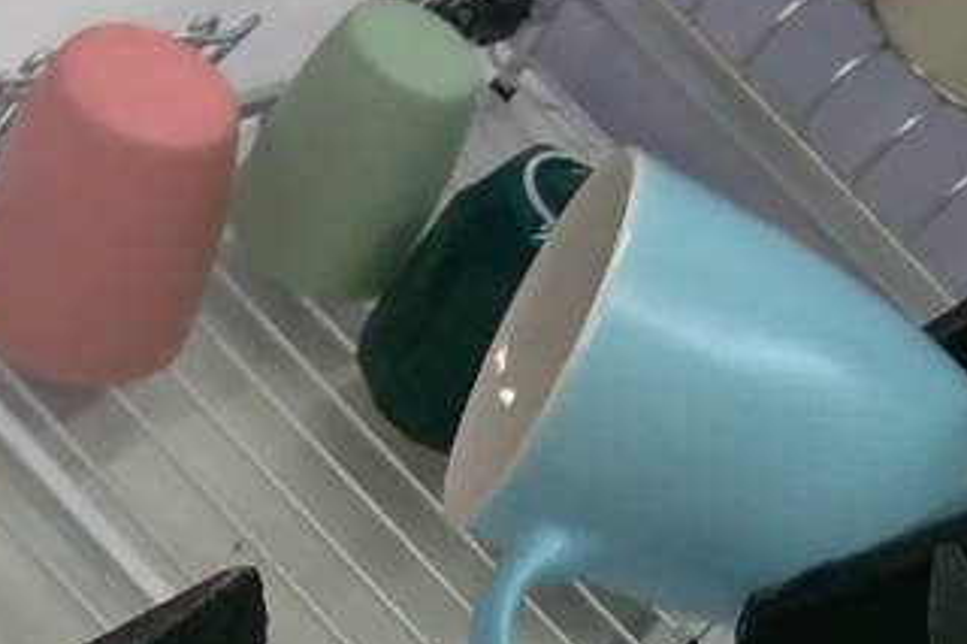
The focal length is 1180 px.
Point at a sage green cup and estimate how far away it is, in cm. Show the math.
Position in the image: (355, 140)
Edge pixels: (275, 276), (445, 22)
Apparent size = √((445 - 275)² + (276 - 22)²) = 306 px
Real size ≈ 12.2 cm
Depth = focal length · real size / apparent size = 1180 · 12.2 / 306 = 47.0 cm
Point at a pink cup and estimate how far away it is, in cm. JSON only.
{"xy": [104, 201], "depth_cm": 35.0}
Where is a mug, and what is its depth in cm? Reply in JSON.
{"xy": [729, 427], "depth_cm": 20.7}
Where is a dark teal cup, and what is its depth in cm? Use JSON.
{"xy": [463, 276], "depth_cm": 42.6}
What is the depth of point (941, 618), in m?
0.139
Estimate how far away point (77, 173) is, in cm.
34.5
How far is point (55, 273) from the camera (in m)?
0.369
